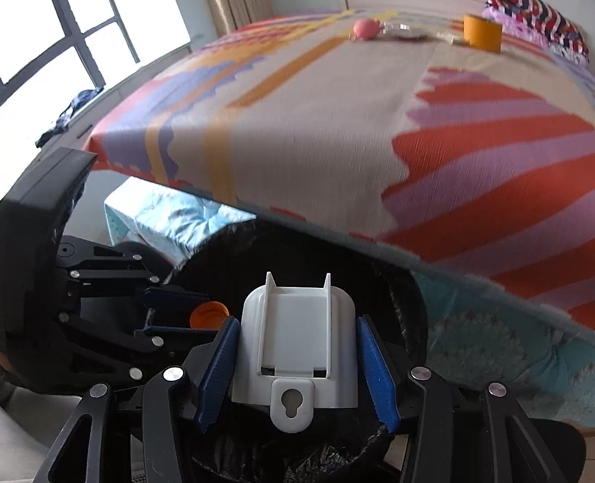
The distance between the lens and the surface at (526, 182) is 0.084 metres.
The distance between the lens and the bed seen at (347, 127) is 0.125 metres.
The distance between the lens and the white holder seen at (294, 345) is 0.100 metres.
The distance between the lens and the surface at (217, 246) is 0.250 metres.
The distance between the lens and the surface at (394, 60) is 0.175 metres.
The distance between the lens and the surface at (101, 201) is 1.172 metres.
